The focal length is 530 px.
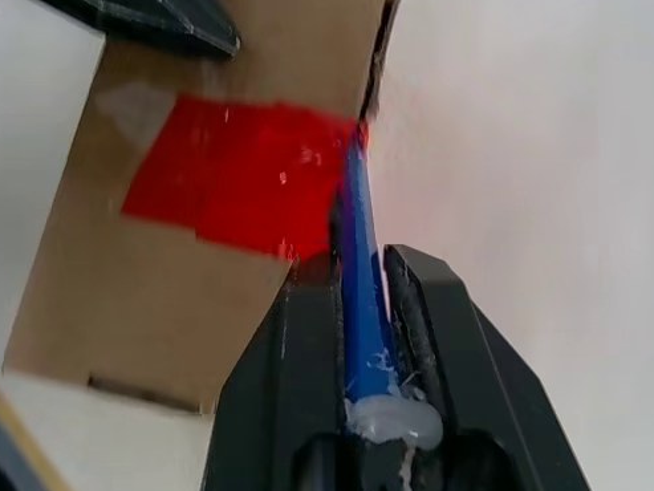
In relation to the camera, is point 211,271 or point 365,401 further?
point 211,271

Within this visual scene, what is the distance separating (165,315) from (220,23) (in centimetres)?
8.0

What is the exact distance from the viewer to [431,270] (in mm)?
79

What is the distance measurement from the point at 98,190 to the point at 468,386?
0.115m

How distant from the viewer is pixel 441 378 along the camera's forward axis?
2.50 inches

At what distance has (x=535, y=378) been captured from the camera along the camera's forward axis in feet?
0.215

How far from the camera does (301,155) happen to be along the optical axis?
140 millimetres

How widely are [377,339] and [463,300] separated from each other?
14mm

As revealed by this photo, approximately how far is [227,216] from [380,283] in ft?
0.216

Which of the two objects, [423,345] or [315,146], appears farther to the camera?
[315,146]

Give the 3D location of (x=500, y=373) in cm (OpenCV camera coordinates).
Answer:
(2.1, 1.6, 6.5)

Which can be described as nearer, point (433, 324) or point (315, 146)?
point (433, 324)

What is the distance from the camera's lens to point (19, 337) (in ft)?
0.423

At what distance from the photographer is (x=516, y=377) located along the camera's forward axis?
65mm

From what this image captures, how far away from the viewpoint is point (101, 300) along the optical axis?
13.1 cm

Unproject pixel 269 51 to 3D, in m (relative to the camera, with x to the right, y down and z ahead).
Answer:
(-0.016, -0.056, 0.148)

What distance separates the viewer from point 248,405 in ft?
0.201

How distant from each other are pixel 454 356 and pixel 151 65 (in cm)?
12.6

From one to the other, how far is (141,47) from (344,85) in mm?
61

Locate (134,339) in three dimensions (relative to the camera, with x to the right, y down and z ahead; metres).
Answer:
(-0.047, 0.023, 0.128)

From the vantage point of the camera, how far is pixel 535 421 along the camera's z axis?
6.1cm
